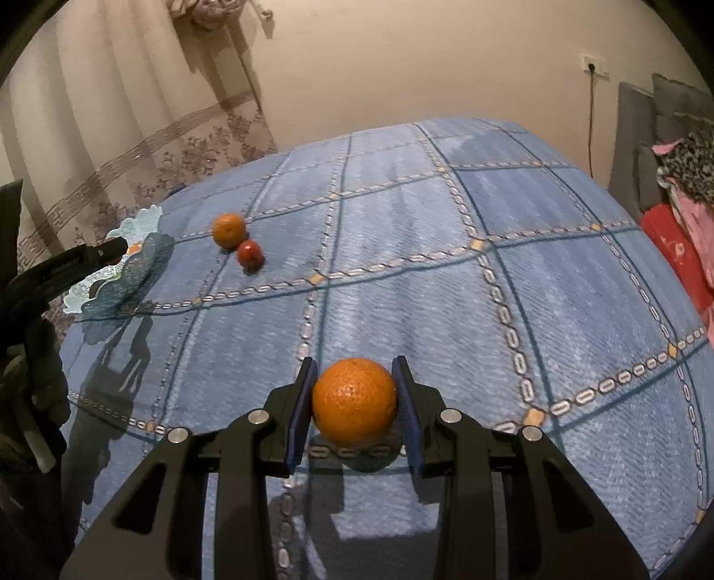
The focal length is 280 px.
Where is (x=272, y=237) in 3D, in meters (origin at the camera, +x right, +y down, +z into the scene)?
(-0.085, -0.059, 0.274)

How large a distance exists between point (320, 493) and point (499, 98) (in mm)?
1299

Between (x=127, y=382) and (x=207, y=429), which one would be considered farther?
(x=127, y=382)

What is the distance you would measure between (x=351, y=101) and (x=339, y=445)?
1177 millimetres

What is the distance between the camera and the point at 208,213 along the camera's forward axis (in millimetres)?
366

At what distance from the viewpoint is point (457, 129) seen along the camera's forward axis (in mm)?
369

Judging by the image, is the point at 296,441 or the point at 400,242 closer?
the point at 296,441

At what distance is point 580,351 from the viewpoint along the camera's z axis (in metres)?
0.112

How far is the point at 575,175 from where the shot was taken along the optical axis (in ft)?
0.735

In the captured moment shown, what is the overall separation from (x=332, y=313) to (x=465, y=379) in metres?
0.097

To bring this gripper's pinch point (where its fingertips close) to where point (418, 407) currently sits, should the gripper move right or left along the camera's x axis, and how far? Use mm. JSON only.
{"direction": "right", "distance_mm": 19}

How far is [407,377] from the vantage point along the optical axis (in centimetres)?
9.8

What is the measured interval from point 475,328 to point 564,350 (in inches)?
2.22

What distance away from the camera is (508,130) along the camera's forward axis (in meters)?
0.330

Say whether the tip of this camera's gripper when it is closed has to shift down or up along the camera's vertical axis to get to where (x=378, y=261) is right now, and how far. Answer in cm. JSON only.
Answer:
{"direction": "up", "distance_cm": 6.1}

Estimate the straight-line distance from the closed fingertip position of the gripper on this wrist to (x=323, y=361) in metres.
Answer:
0.039

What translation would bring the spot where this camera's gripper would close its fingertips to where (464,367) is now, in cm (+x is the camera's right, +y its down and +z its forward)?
(5.8, 0.3, 0.6)

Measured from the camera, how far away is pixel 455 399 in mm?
126

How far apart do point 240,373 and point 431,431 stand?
5.58 inches

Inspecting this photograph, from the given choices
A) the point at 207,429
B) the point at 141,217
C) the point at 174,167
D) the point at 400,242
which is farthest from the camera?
the point at 174,167

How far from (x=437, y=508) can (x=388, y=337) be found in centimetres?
10.2

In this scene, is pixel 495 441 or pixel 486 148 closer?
pixel 495 441

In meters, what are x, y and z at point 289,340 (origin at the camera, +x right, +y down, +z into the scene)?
(-0.044, 0.031, 0.180)

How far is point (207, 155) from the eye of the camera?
0.685 metres

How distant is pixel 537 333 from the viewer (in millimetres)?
130

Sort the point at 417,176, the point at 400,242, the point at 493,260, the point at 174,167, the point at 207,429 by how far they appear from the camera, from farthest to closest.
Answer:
the point at 174,167, the point at 417,176, the point at 400,242, the point at 493,260, the point at 207,429

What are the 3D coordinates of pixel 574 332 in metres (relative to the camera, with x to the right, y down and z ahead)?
(0.127, 0.022, 0.120)
